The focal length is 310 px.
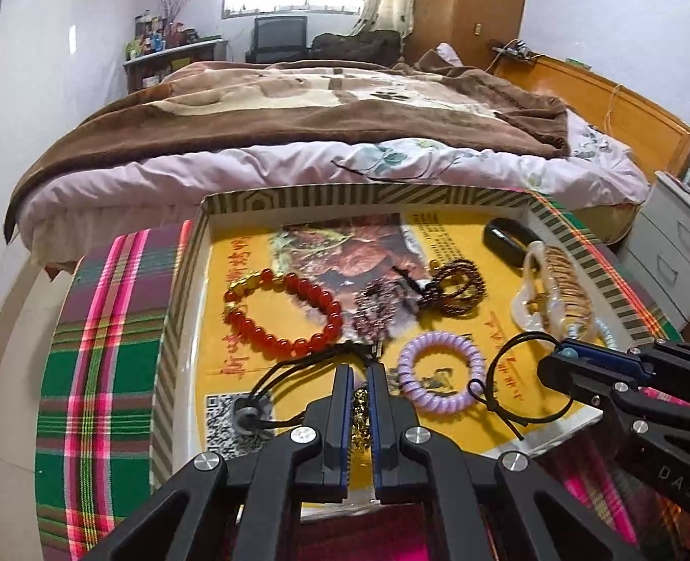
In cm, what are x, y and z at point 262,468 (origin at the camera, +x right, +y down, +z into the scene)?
(-2.1, 4.5, 6.5)

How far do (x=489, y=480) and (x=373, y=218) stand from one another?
0.238 meters

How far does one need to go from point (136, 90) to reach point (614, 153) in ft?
9.318

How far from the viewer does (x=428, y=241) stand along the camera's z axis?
258 mm

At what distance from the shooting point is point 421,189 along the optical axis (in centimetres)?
27.1

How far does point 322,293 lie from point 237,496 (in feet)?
0.470

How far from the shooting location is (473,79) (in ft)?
4.262

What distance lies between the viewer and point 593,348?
12.3cm

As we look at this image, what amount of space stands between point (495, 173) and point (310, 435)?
0.639 m

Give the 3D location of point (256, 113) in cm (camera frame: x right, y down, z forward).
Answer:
(-21.4, -39.8, 65.3)

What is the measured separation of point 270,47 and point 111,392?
2634mm

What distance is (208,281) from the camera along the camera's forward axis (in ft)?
0.702

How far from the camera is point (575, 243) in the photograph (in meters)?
0.236

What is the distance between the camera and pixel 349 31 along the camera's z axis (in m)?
1.960

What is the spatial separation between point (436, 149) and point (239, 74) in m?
0.841

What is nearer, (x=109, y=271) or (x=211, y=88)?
(x=109, y=271)

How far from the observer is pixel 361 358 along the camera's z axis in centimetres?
16.9

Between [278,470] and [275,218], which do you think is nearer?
[278,470]

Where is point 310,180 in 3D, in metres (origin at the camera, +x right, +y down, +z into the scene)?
(-0.059, -0.168, 0.505)

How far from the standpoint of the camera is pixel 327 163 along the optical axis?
506mm

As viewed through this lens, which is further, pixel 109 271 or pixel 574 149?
pixel 574 149

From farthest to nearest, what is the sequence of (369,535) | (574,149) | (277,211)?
1. (574,149)
2. (277,211)
3. (369,535)

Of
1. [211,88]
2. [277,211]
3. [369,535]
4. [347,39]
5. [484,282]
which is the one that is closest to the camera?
[369,535]
